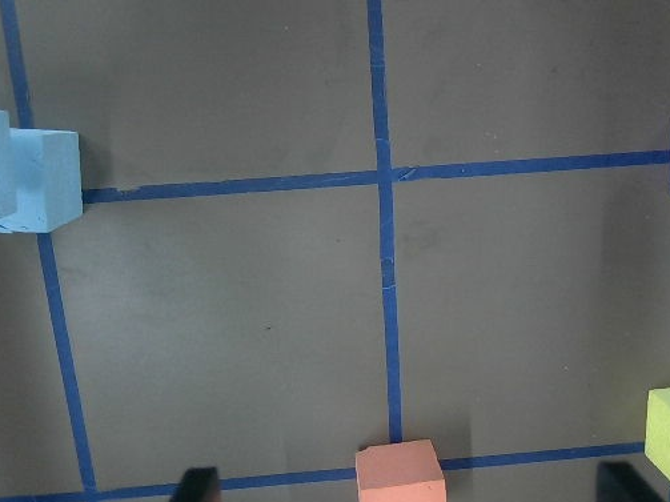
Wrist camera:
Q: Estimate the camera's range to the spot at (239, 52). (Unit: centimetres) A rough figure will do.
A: 43 centimetres
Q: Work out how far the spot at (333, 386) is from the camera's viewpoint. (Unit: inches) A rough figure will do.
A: 19 inches
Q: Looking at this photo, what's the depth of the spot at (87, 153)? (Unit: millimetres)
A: 439 millimetres
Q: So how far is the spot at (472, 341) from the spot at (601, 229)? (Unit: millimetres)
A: 129 millimetres
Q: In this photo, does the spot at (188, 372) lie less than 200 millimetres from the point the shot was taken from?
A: no
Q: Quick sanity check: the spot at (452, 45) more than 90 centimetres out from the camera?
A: no
